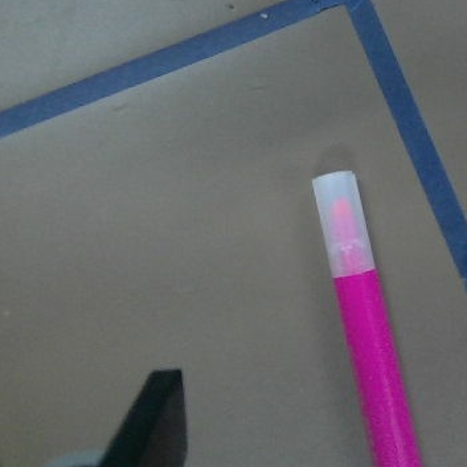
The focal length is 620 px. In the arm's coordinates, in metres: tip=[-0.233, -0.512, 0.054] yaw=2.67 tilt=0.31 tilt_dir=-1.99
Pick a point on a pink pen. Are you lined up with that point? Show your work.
Pink pen: at (385, 408)
Spot straight below the gripper: (361, 361)
Offset right in the picture ≈ 0.007 m
Offset up in the picture ≈ -0.016 m
Picture right, in the arm's axes = (cos(yaw), sin(yaw)) = (cos(2.67), sin(2.67)) = (-0.891, 0.454)
Picture up, in the arm's axes = (-sin(yaw), cos(yaw)) = (-0.454, -0.891)
Move = offset right · picture right + offset up · picture up = 0.007 · (-0.891, 0.454) + (-0.016) · (-0.454, -0.891) = (0.001, 0.017) m
Target = tip + move = (-0.233, -0.512) + (0.001, 0.017) = (-0.232, -0.495) m
Distance to move = √(0.001² + 0.017²) = 0.017 m
Lined up (within 0.02 m)? 0.017 < 0.02, so yes
